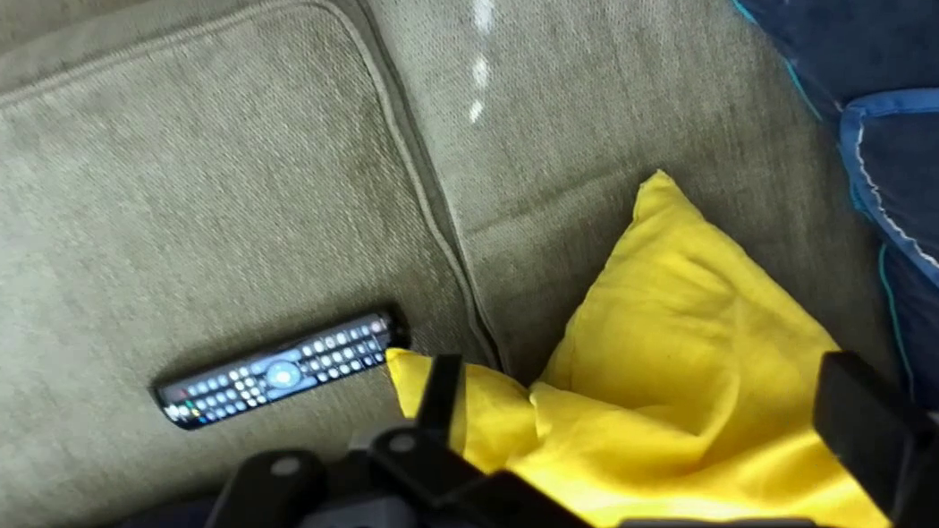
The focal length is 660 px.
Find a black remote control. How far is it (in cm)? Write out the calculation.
Position in the image: (340, 351)
Opposite edges: (163, 410), (404, 330)
Span in the image = √((404 - 163)² + (410 - 330)²) = 254 px
Real span ≈ 21.2 cm
Depth = focal length · real span / span in the image = 660 · 21.2 / 254 = 55.1 cm
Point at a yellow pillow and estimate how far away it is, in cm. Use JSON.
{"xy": [657, 427], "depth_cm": 39.9}
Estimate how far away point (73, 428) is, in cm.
56.7
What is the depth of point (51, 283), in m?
0.510
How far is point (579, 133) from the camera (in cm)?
49.8
